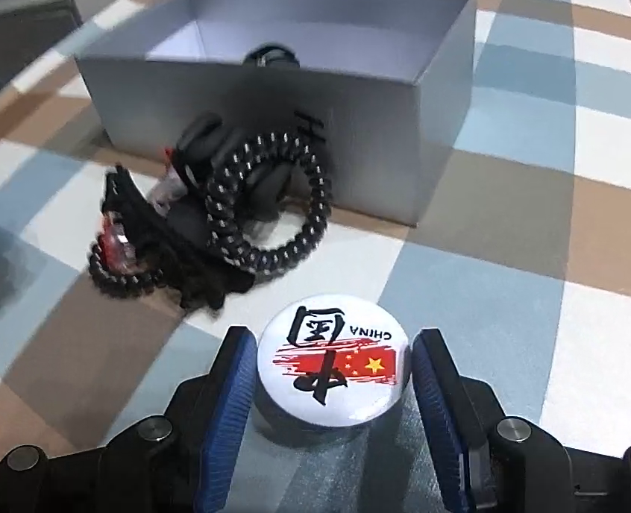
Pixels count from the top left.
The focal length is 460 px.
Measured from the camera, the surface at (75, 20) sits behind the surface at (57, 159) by 17.5 centimetres.
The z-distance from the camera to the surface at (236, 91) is 16.7 centimetres.
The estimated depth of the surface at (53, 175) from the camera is 24.6 centimetres.
